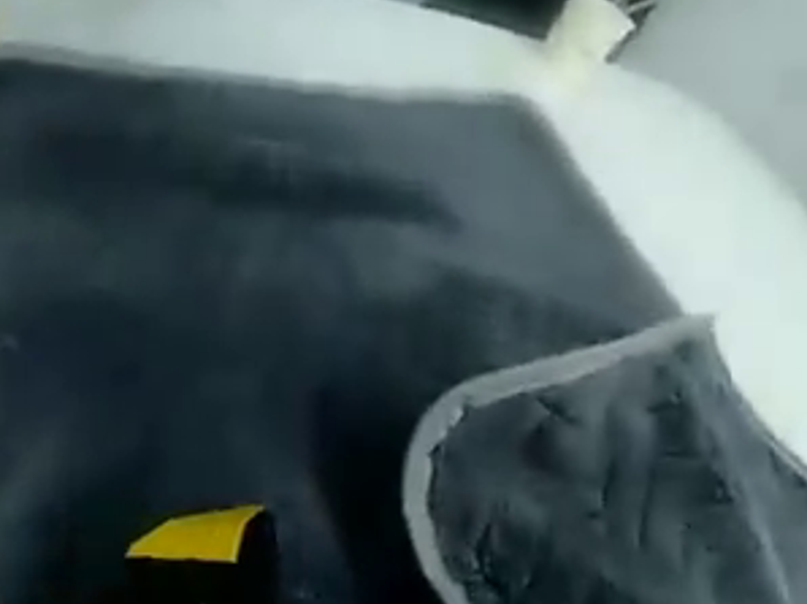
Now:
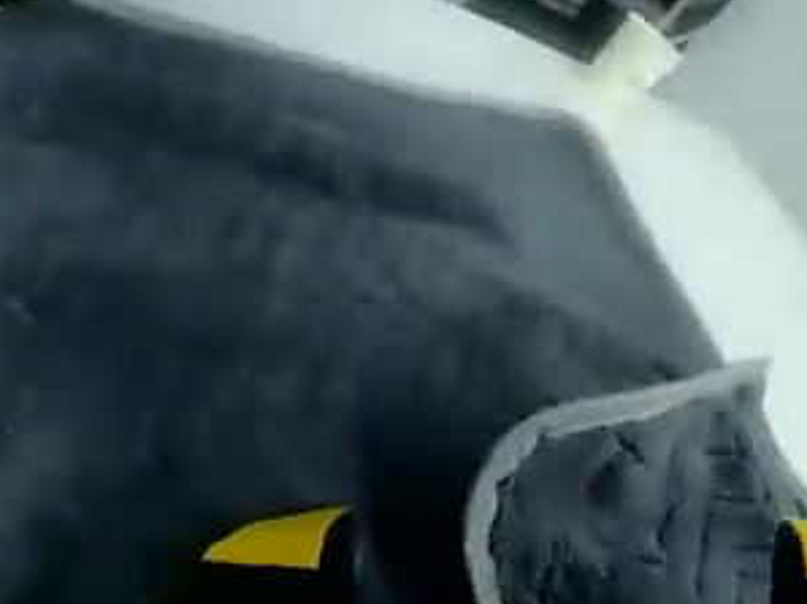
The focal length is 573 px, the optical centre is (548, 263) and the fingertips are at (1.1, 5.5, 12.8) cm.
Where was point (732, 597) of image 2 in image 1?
[678, 548]
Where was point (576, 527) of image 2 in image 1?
[513, 488]
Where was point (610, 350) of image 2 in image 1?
[561, 320]
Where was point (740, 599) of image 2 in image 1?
[687, 550]
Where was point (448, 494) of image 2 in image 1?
[389, 464]
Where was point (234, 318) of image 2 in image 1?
[196, 328]
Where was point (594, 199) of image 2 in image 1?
[546, 176]
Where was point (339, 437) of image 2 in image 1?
[296, 421]
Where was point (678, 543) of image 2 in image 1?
[621, 498]
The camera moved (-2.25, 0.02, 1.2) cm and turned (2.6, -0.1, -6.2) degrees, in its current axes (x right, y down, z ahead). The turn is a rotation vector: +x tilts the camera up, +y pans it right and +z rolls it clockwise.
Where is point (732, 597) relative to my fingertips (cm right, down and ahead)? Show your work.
In image 1: (678, 548)
Lens distortion: too large to triangulate
Depth by eye ≈ 13.4 cm
Right of the camera ≈ 5.1 cm
Down from the camera ≈ 9.3 cm
From the fingertips = (right, down, depth) - fingertips = (5.1, 9.3, 13.4) - (1.1, 5.5, 12.8) = (4.0, 3.8, 0.6) cm
Would closing now pinch that exact spot? no
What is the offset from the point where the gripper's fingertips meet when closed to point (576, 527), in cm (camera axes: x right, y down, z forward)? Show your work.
In image 1: (513, 488)
Lens distortion: large, but it has little effect on this depth
Without the rotation = (513, 488) rotated by (-2.6, 0.1, 6.2) degrees = (487, 513)
Disparity in x = 487 - 576 = -89 px
Pixels from centre = 487 - 548 = -61 px
Depth = (focal length × move right - pixels from centre × move ahead) / disparity = (573 × (-2.25) - (-61) × 1.2) / (-89) = (-1289.25 - (-73.2)) / (-89) = -1216.05 / (-89) = 13.7 cm
Right of the camera ≈ 0.7 cm
Down from the camera ≈ 6.8 cm
From the fingertips = (right, down, depth) - fingertips = (0.7, 6.8, 13.7) - (1.1, 5.5, 12.8) = (-0.4, 1.3, 0.9) cm
Would closing now pinch that exact spot? maybe
